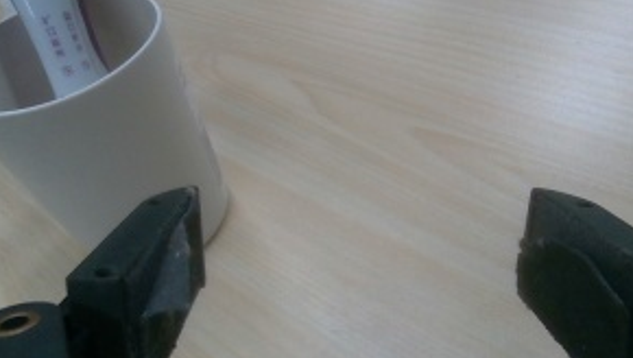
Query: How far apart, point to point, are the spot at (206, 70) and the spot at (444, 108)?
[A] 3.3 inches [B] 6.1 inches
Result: [B] 6.1 inches
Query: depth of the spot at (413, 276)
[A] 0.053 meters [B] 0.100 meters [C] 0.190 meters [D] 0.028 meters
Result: [C] 0.190 meters
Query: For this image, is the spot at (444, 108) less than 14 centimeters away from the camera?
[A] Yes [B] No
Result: [B] No
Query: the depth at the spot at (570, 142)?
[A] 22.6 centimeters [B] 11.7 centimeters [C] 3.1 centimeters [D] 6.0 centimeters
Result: [A] 22.6 centimeters
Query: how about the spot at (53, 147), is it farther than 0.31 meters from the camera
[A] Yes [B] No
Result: [B] No
